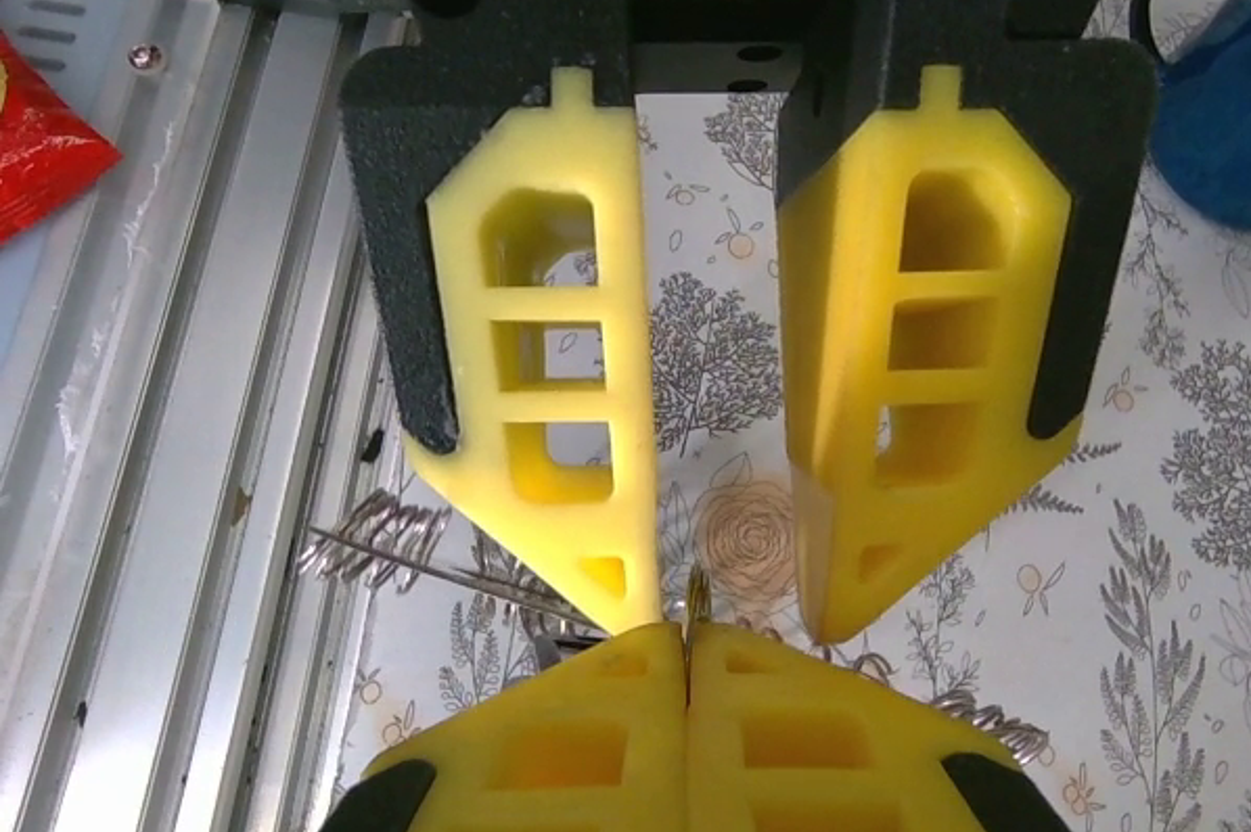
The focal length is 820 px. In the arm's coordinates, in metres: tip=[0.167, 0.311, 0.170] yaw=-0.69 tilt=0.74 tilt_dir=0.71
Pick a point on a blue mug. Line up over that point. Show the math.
Blue mug: at (1243, 143)
Where the gripper would land: (602, 623)
Gap right in the image ≈ 0.212 m
Gap up in the image ≈ 0.149 m
Image right, in the arm's axes = (cos(yaw), sin(yaw)) = (cos(-0.69), sin(-0.69)) = (0.771, -0.637)
Image up, in the arm's axes = (-sin(yaw), cos(yaw)) = (0.637, 0.771)
Move = gap right * image right + gap up * image up = 0.212 * (0.771, -0.637) + 0.149 * (0.637, 0.771) = (0.258, -0.020) m
New position = tip + move = (0.167, 0.311) + (0.258, -0.020) = (0.425, 0.291) m
Distance to move = sqrt(0.258^2 + (-0.020)^2) = 0.259 m
Lined up already (within 0.02 m)? 0.259 >= 0.02, so no
